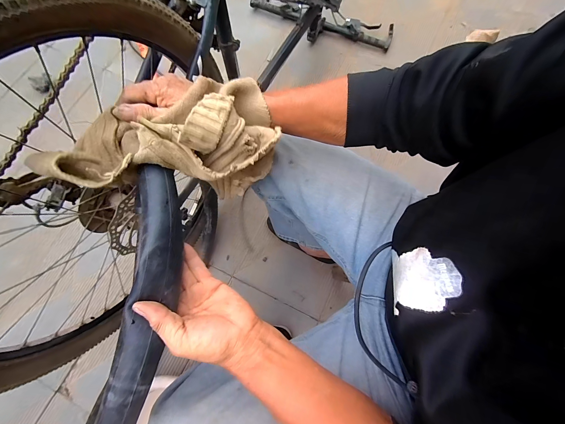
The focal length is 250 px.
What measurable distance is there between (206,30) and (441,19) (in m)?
1.11

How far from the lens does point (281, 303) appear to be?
759 millimetres

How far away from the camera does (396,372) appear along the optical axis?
0.34m

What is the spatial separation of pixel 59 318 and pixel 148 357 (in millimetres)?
838

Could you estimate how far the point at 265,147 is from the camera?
289 millimetres

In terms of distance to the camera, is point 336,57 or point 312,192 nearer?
point 312,192

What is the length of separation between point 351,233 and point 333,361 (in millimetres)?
197

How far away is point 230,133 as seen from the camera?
27.3 centimetres

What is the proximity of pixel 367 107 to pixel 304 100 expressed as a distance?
80 mm

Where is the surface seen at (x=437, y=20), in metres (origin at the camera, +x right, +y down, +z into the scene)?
(0.634, -0.781, 1.029)

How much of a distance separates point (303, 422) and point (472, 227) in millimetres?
236

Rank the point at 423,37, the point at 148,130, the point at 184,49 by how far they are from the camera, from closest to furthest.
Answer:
the point at 148,130, the point at 184,49, the point at 423,37

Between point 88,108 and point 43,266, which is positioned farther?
point 88,108

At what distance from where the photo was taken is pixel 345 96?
302 millimetres

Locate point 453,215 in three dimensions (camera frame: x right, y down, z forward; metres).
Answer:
(0.148, 0.003, 0.218)

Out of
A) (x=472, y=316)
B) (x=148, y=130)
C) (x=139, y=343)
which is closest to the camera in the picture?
(x=472, y=316)

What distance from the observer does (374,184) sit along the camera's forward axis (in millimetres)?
412

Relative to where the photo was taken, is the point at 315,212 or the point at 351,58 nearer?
the point at 315,212

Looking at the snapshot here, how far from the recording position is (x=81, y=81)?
0.95 m

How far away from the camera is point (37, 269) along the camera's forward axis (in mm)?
829

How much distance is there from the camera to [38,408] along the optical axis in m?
0.69

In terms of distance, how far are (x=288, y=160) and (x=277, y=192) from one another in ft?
0.20

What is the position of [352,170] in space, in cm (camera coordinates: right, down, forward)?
(11.4, -6.7, 41.1)
